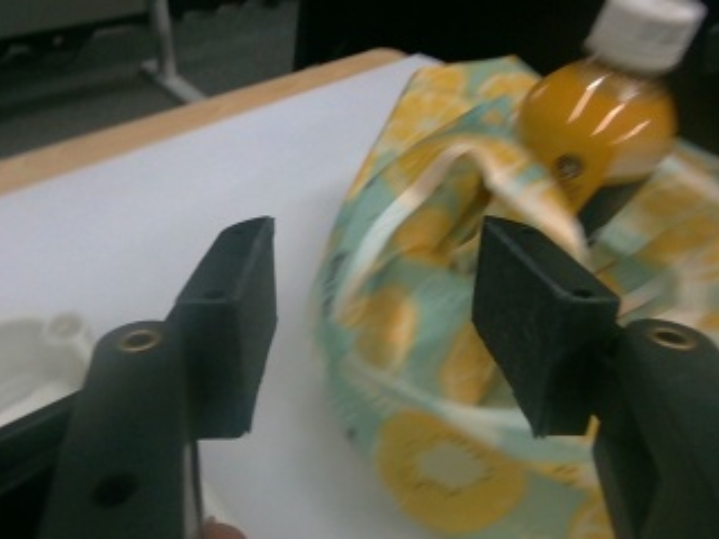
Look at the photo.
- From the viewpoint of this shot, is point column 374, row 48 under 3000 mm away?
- Yes
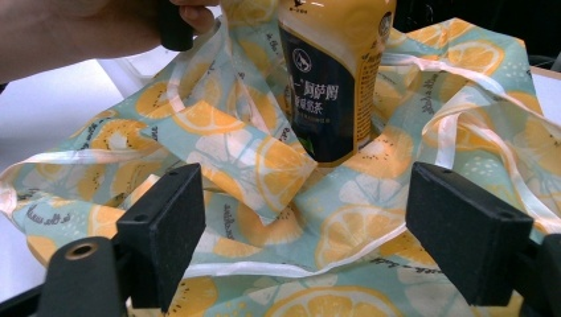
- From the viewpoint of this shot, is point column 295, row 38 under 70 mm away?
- No
